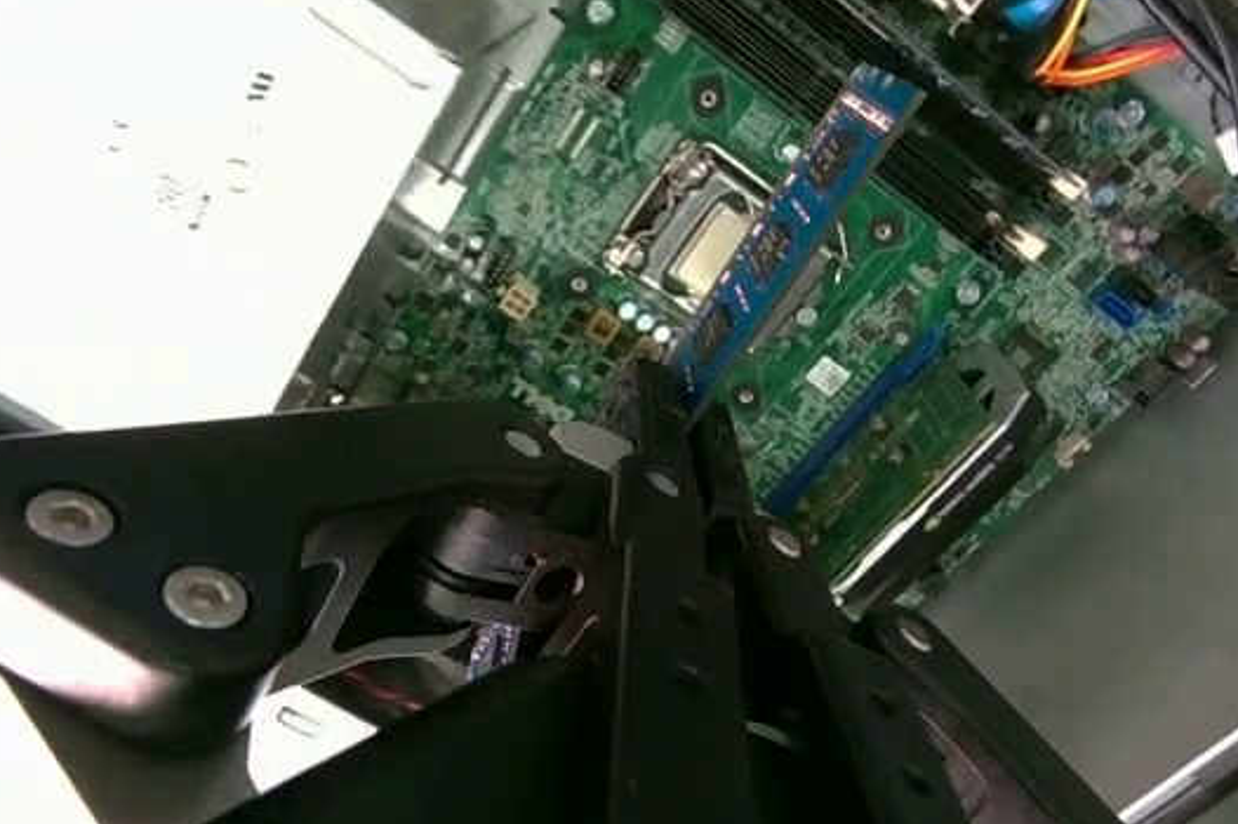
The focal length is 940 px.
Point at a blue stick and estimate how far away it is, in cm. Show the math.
Position in the image: (791, 215)
Edges: (687, 385), (893, 76)
Apparent size = √((893 - 687)² + (385 - 76)²) = 371 px
Physical size ≈ 5.8 cm
Distance = focal length × physical size / apparent size = 940 × 5.8 / 371 = 14.7 cm
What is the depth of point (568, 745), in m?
0.082
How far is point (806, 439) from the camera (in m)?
0.359
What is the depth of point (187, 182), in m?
0.178
